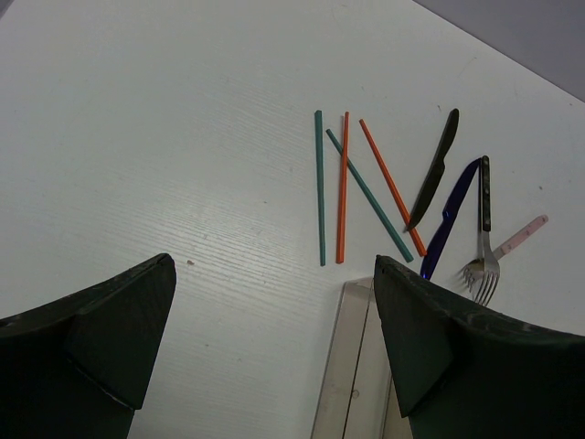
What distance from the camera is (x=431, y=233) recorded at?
0.452 metres

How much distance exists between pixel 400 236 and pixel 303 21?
1.000 feet

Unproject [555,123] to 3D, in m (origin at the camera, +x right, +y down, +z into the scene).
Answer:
(0.451, -0.167, 0.592)

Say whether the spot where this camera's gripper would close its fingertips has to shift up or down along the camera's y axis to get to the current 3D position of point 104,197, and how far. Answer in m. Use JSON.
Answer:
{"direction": "up", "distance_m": 0.041}

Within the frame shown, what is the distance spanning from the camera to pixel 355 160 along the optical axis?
0.441 meters

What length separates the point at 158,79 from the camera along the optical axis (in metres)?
0.383

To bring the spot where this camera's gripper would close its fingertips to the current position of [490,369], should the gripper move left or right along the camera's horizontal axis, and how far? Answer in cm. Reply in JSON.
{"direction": "right", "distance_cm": 4.2}

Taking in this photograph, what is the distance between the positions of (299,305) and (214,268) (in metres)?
0.096

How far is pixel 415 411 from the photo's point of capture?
0.101 meters

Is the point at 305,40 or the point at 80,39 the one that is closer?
the point at 80,39

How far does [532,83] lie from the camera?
598mm

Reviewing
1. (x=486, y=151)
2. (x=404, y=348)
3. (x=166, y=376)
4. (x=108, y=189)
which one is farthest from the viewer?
(x=486, y=151)

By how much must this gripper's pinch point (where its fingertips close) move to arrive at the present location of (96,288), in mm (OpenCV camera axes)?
(-49, 2, -46)

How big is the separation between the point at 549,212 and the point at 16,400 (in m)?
0.652

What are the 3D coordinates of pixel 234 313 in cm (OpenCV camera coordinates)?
(-5.0, 8.8, 35.2)

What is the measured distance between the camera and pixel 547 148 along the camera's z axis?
1.867 feet

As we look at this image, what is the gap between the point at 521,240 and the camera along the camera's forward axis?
49.8 cm

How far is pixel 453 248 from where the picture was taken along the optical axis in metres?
0.459

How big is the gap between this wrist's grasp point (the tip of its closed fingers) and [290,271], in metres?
0.234

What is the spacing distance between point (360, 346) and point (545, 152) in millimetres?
452

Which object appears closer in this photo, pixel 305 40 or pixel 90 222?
pixel 90 222

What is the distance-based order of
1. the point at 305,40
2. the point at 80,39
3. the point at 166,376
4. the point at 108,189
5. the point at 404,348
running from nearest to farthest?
the point at 404,348
the point at 166,376
the point at 108,189
the point at 80,39
the point at 305,40

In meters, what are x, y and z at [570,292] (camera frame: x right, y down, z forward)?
(0.411, 0.100, 0.511)

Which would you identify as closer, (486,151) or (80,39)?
(80,39)

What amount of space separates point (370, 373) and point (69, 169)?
0.365 metres

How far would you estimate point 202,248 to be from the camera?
35.7cm

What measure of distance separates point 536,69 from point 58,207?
73.5cm
